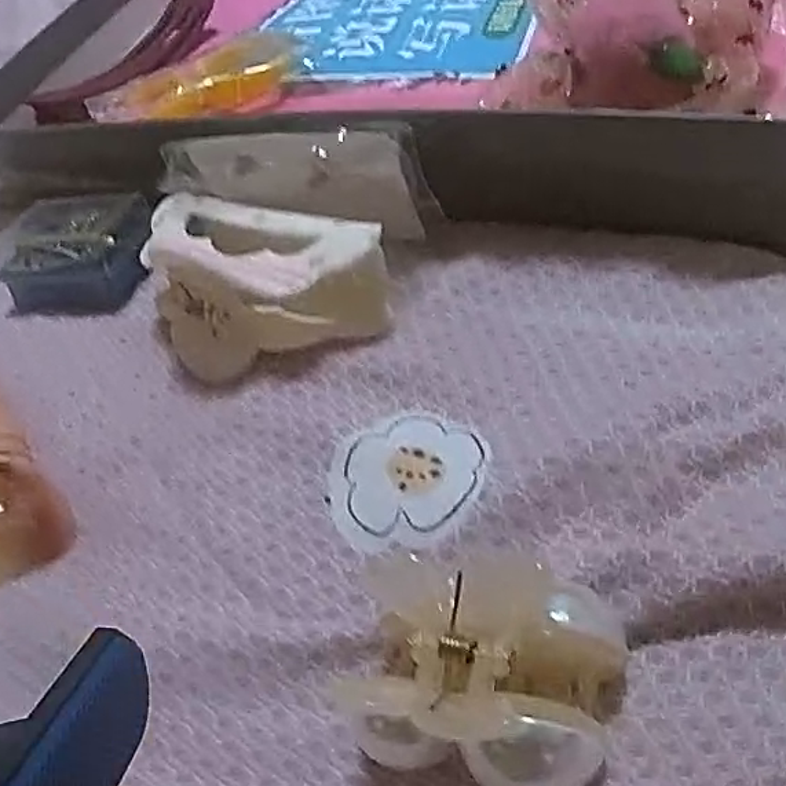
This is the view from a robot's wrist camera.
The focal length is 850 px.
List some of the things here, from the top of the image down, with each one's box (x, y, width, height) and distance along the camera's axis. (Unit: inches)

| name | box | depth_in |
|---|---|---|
| yellow plastic packet | [88, 30, 212, 91] | 11.2 |
| white plastic hair clip | [142, 194, 249, 191] | 7.7 |

